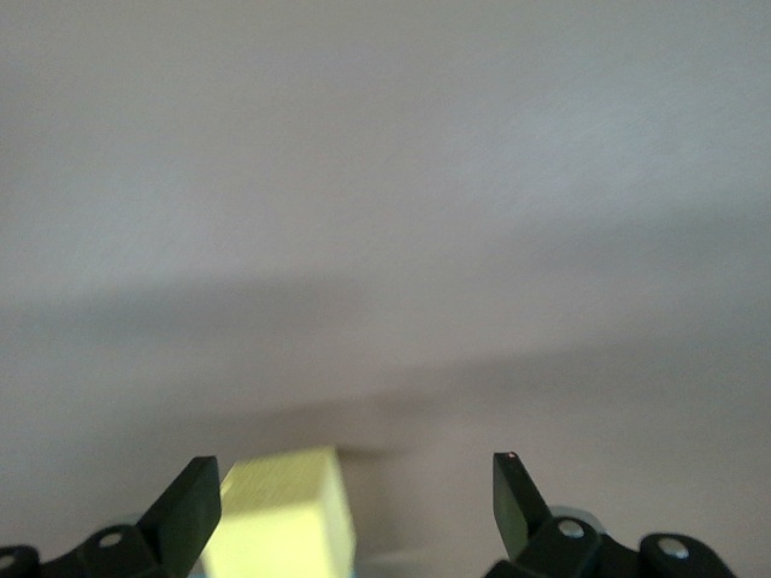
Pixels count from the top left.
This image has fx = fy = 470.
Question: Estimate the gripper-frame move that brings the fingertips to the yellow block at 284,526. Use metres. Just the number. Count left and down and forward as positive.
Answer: (0.04, 0.05, 0.04)

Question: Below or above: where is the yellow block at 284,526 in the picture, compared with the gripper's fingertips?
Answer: below

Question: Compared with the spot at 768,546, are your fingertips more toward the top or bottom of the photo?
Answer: top

